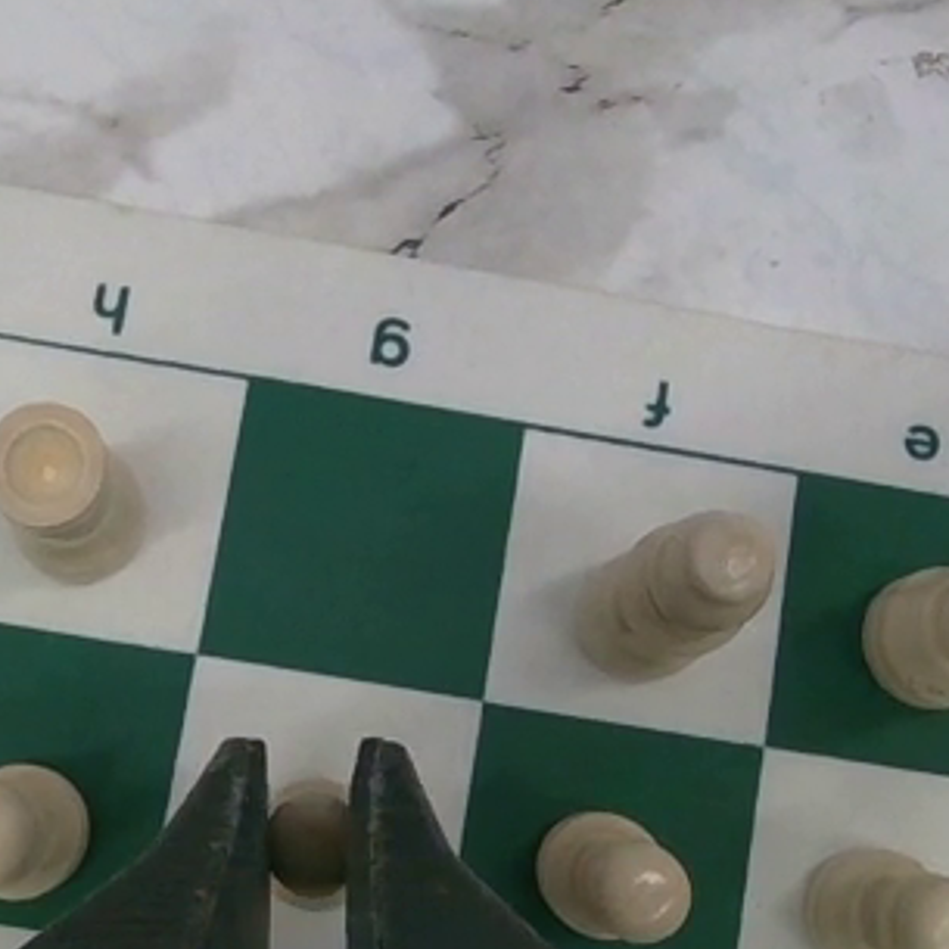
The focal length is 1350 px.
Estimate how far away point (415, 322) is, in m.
0.181
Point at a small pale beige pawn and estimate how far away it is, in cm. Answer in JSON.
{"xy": [7, 826], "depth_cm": 14.4}
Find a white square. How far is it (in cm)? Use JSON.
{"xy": [163, 412], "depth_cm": 17.7}
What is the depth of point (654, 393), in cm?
18.1
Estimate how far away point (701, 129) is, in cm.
18.9
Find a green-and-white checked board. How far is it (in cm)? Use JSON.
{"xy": [393, 430], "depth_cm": 17.8}
